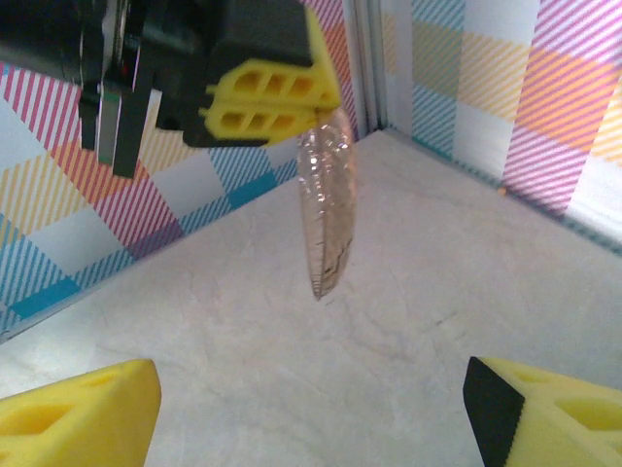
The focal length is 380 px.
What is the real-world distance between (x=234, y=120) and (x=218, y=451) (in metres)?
0.300

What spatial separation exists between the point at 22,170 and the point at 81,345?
0.720ft

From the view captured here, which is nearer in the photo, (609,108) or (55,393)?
(55,393)

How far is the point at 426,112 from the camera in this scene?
56.4 cm

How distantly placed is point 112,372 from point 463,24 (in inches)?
19.60

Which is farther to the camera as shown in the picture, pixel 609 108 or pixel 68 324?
pixel 68 324

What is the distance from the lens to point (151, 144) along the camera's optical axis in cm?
51.2

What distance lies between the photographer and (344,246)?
0.636 ft

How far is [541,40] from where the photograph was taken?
1.209 feet

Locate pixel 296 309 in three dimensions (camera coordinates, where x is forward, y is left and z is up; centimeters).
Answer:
(41.9, 1.0, -8.2)

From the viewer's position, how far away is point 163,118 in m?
0.140

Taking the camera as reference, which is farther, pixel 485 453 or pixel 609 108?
pixel 609 108

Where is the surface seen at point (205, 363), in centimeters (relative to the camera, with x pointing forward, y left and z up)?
(39.6, 10.5, -13.4)

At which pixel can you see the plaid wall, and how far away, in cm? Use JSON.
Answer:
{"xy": [466, 68], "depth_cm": 46.1}

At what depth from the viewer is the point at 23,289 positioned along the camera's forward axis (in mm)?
535

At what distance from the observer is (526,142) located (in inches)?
17.29

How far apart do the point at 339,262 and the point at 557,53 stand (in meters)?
0.333

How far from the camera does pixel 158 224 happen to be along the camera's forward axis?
1.922 ft
